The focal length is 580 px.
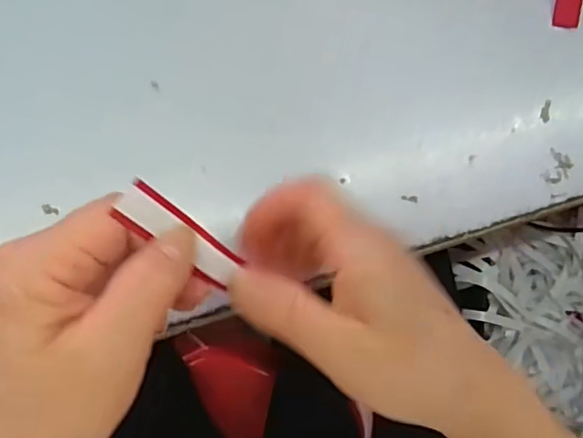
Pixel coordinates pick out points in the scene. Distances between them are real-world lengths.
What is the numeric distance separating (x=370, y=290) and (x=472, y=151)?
17.0cm

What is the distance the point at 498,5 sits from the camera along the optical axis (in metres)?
0.36

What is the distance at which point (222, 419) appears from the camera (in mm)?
530

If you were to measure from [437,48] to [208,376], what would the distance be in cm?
35.3

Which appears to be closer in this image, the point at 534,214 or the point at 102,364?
the point at 102,364

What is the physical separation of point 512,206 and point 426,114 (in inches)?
3.00

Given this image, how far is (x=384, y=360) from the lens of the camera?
214 millimetres

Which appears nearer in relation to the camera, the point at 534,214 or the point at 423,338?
the point at 423,338

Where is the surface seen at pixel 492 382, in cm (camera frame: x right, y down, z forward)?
(7.4, 6.0, 21.4)

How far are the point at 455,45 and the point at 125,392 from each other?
0.910 feet

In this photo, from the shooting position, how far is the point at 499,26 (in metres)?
0.36

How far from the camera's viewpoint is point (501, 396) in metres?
0.22

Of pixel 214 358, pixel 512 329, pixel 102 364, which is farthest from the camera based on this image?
pixel 512 329

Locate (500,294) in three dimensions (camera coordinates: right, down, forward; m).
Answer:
(0.236, 0.085, 0.653)

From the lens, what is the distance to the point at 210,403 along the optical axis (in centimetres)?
53.6

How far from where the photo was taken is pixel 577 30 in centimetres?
36.1

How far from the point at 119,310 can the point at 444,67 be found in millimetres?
254

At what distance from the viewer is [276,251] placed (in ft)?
0.87

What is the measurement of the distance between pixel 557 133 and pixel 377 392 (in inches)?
8.98

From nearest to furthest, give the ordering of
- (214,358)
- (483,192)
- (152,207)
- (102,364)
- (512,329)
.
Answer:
(102,364), (152,207), (483,192), (214,358), (512,329)

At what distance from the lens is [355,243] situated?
8.83 inches

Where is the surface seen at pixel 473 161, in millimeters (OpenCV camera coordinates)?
(111, -35, 350)

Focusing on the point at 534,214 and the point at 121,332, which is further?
the point at 534,214
